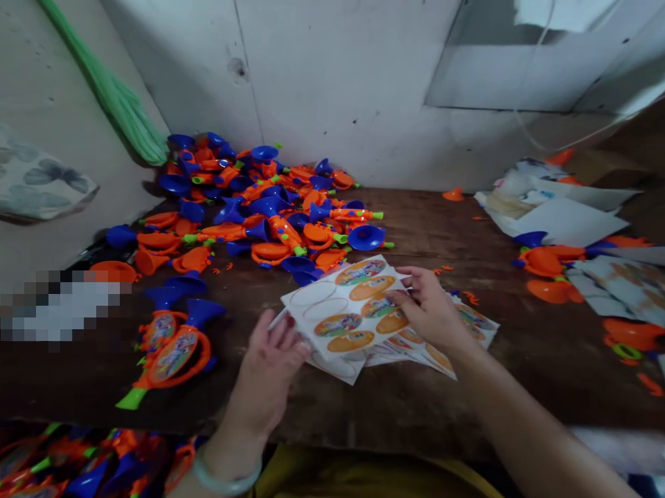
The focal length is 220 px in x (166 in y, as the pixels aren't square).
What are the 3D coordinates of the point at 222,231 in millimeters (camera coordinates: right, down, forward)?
(-220, -46, 429)

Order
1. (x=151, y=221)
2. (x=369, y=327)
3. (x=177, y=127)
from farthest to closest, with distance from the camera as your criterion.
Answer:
(x=177, y=127), (x=151, y=221), (x=369, y=327)

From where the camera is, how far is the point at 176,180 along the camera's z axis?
589mm

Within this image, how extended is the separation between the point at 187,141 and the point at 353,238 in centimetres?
63.4

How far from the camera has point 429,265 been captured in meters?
0.507

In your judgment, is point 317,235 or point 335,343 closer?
point 335,343

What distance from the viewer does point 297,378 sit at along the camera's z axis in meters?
0.320

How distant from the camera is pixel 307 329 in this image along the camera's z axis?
31.0 centimetres

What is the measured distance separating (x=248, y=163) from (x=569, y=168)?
0.859 metres

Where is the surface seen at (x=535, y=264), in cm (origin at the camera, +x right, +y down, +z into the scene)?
(45.5, 4.6, 50.7)

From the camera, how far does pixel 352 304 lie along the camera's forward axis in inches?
11.52

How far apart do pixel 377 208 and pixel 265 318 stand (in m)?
0.539

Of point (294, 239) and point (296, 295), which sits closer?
point (296, 295)

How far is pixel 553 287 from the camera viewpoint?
0.447 metres

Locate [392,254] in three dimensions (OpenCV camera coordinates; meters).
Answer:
(0.143, 0.017, 0.526)

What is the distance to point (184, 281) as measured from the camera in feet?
1.274

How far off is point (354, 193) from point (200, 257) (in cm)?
53.5

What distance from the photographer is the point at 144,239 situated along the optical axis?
1.542 feet

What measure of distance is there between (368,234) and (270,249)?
211 mm

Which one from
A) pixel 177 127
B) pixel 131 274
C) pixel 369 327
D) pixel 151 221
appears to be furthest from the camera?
pixel 177 127

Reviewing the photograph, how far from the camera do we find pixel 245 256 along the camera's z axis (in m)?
0.485

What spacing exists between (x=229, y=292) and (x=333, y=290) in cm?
24.5

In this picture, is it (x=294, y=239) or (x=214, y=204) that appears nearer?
(x=294, y=239)
